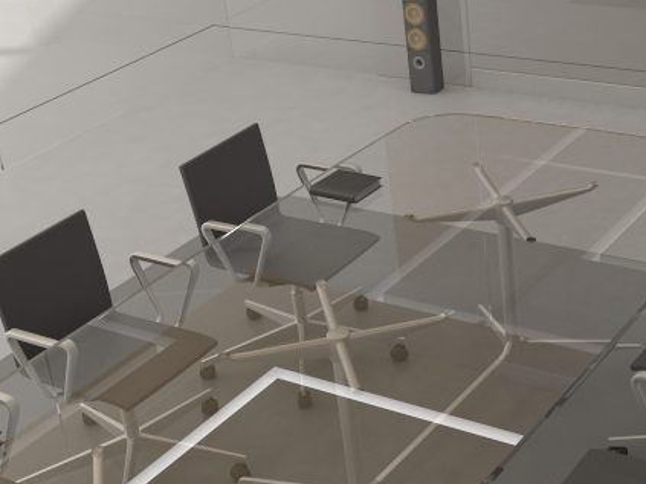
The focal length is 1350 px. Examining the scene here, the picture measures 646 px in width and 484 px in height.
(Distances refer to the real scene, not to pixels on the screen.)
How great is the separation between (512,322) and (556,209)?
0.69m

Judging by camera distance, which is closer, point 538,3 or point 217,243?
point 217,243

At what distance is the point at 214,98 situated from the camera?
7660mm

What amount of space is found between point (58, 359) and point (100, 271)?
785 mm

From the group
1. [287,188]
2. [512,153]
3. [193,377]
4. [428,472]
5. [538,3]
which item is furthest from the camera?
[538,3]

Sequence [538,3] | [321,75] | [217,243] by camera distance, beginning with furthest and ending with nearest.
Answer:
[321,75], [538,3], [217,243]

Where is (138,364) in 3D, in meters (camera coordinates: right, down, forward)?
(-0.48, 0.32, 3.60)

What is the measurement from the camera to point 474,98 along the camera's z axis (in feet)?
23.5

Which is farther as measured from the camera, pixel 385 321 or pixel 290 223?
pixel 290 223

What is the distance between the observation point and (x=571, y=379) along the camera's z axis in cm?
327

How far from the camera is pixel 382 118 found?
7061 mm

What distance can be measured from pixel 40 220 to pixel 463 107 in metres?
2.25

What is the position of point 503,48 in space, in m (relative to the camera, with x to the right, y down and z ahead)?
(0.95, -1.03, 7.09)

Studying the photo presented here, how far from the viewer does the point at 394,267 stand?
12.8ft

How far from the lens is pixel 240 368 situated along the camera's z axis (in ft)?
11.5

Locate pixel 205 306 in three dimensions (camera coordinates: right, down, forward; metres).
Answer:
(-0.33, 0.18, 3.84)

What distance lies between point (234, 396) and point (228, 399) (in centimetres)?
2

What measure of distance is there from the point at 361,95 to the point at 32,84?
175 cm

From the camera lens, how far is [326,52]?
7.84 metres

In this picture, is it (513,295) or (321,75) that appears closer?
(513,295)

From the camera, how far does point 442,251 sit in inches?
156

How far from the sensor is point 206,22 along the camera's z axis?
8.08 metres

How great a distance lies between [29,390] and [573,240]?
1582 millimetres
